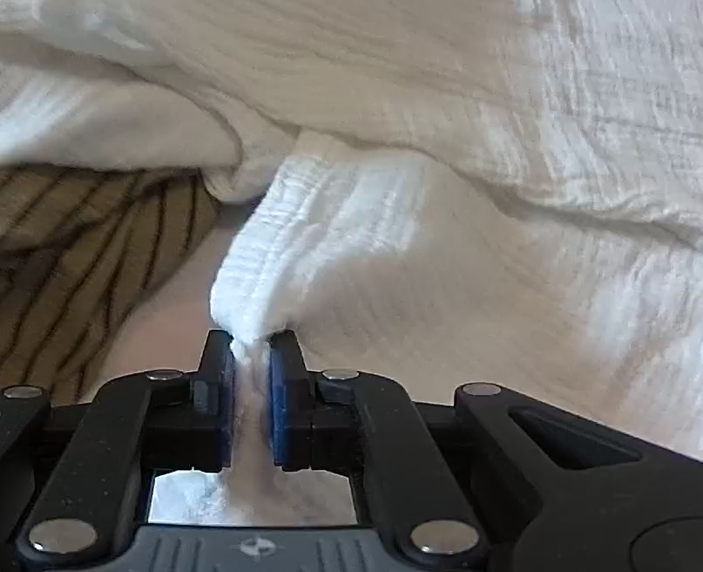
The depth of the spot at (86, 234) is 20.2 centimetres.
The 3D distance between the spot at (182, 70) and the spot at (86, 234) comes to 6.5 centimetres.
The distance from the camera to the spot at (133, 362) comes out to 21.6 centimetres.
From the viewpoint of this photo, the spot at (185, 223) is 22.2 centimetres away.
